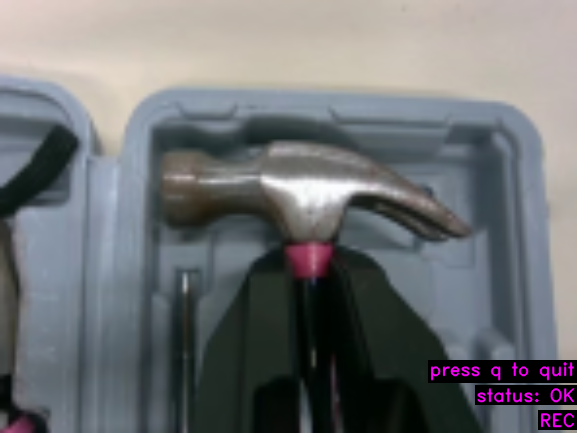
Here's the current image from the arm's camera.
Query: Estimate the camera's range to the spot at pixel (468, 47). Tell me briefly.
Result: Close to 5.5 in.
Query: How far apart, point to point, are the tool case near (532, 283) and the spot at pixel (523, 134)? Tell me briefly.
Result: Just about 1.7 in.
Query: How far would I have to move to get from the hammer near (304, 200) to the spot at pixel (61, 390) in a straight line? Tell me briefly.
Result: 3.2 in
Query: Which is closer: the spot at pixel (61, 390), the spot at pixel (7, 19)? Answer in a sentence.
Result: The nearer one is the spot at pixel (61, 390).
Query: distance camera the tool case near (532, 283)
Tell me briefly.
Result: Roughly 4.3 in from the viewpoint.
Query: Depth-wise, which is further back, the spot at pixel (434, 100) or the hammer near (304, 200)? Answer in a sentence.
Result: The spot at pixel (434, 100) is further.
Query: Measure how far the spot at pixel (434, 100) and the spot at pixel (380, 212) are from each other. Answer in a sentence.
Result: That's roughly 1.6 in.
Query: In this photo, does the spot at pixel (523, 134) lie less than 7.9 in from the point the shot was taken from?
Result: Yes.
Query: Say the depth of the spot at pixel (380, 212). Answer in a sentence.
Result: It's roughly 3.9 in from the lens.
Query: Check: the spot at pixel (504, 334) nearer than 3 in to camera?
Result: No.
